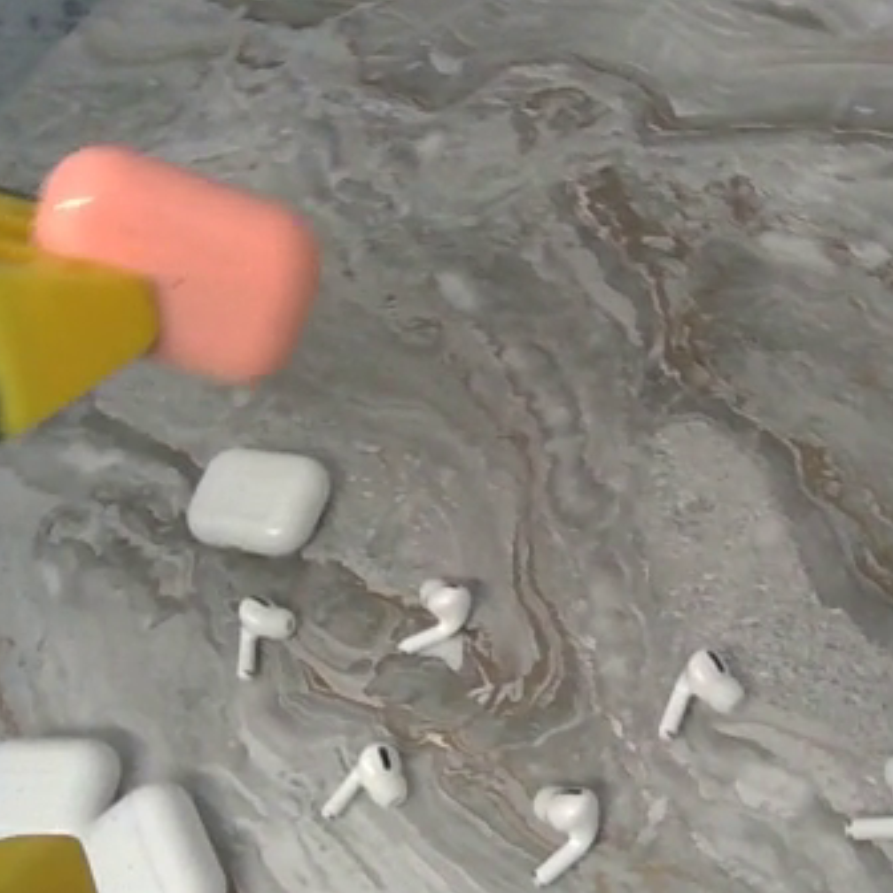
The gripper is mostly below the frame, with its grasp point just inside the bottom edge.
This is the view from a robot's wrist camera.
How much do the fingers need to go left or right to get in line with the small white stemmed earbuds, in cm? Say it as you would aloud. Left by one centimetre.
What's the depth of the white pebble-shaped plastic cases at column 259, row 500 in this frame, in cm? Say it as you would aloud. Forty-three centimetres.
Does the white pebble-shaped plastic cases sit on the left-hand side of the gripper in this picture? Yes.
